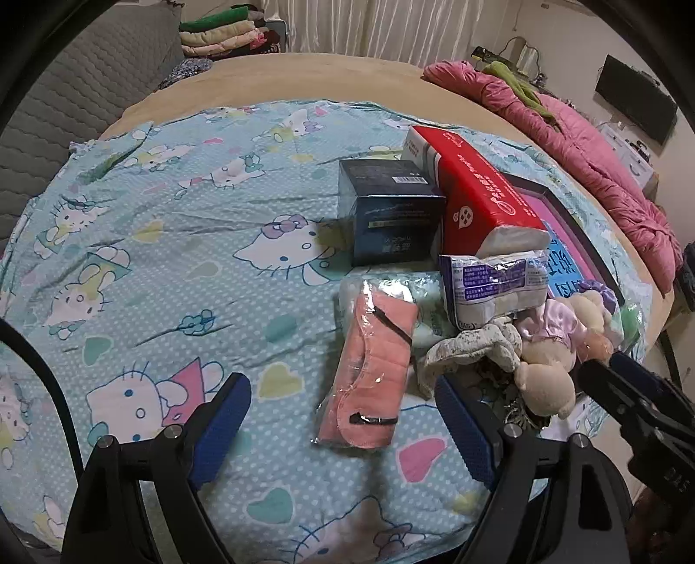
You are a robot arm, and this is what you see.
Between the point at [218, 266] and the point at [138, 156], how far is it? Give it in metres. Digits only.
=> 0.326
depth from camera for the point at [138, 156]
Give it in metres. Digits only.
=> 0.287
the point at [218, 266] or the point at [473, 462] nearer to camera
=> point at [473, 462]
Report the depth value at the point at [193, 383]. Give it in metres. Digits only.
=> 0.150
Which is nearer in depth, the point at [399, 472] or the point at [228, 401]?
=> point at [228, 401]
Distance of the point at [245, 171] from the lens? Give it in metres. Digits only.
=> 0.278
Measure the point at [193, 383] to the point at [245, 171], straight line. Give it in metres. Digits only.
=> 0.249
